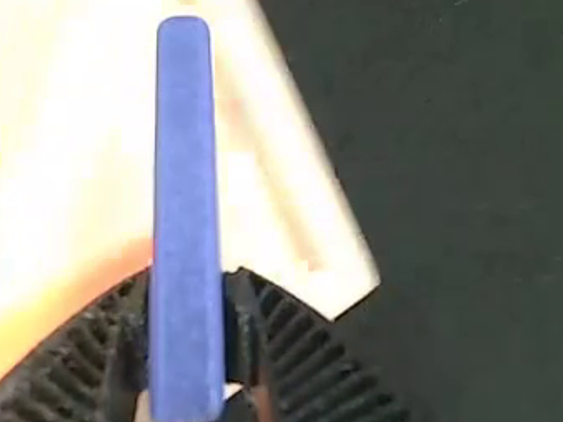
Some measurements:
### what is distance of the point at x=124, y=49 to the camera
It's roughly 0.154 meters from the lens.

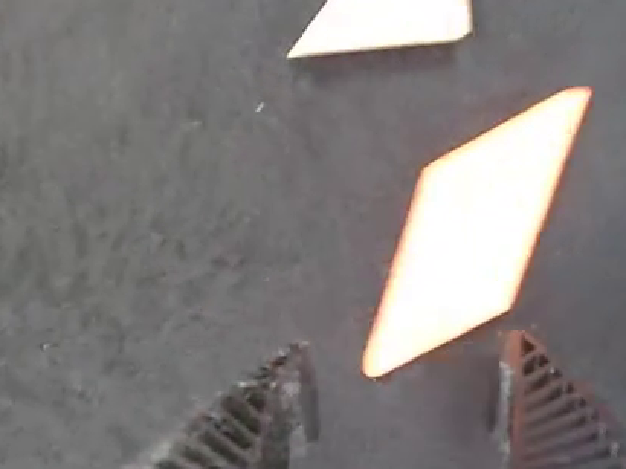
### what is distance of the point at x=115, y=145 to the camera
It's roughly 0.154 meters from the lens.

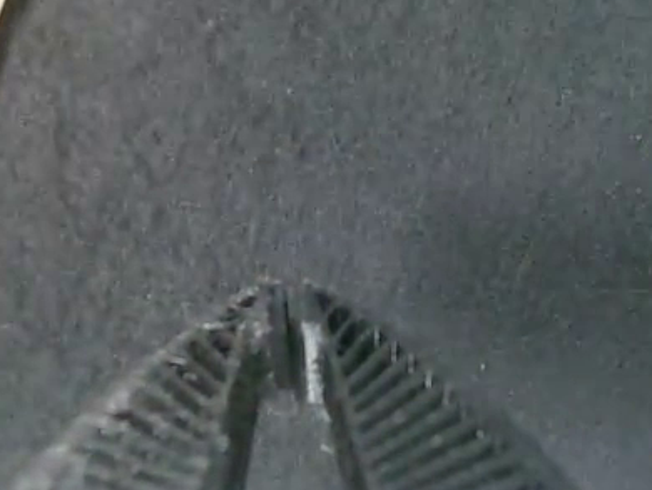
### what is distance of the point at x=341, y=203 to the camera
It's roughly 0.178 meters from the lens.

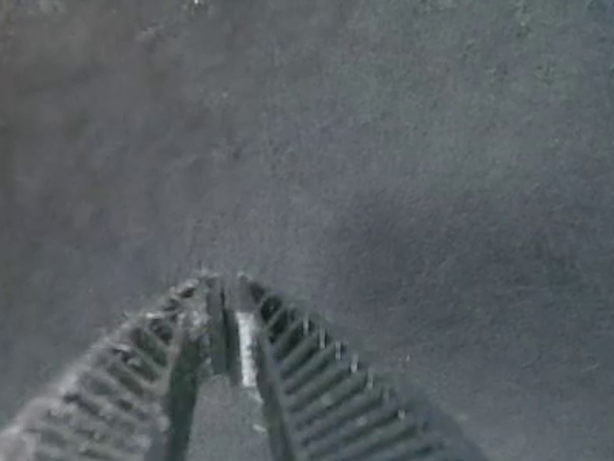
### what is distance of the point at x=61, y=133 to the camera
It's roughly 0.166 meters from the lens.

